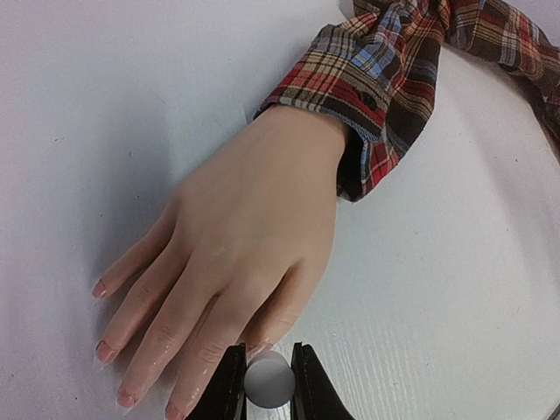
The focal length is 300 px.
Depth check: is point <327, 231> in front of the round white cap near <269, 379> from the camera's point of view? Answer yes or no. No
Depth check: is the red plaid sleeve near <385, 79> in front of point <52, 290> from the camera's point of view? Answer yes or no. No
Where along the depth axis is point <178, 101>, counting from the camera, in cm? 18.9 cm or so.
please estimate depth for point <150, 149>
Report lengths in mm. I'd estimate 173 mm.
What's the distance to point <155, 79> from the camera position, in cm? Its depth is about 19.2 cm.
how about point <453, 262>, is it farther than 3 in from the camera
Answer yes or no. Yes
